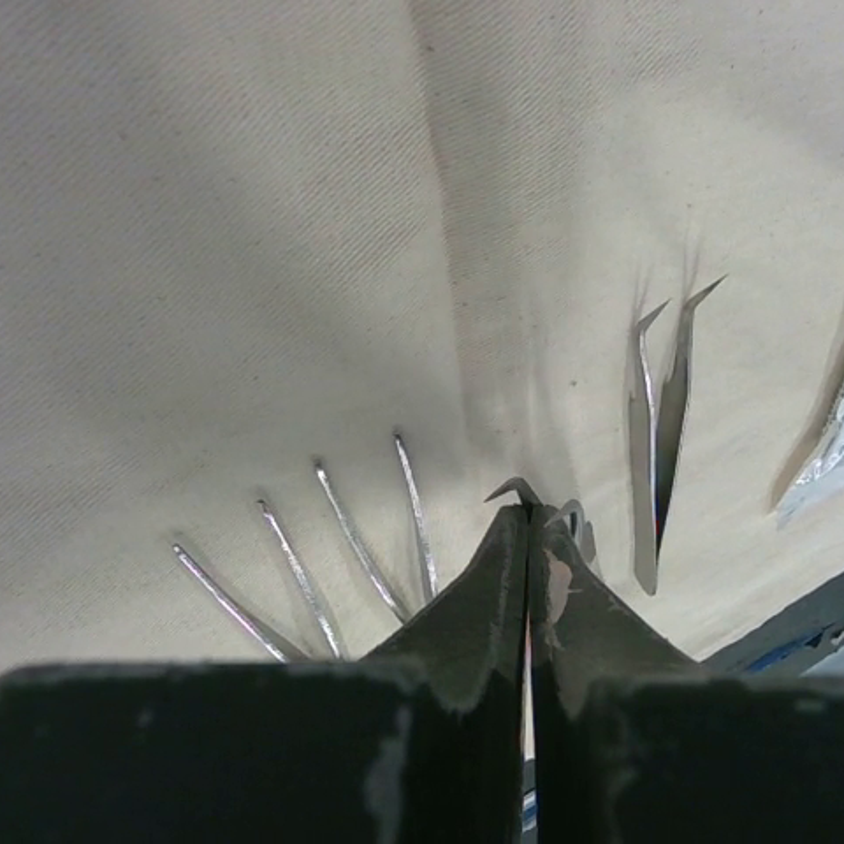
How big is the sideways gap from the hand to the thin metal instrument @ column 341, row 517, and which way (centimetres)? Answer: 3.6 cm to the left
What's the camera's distance to the steel @ column 269, row 642 (centimetres)? Answer: about 15.9 cm
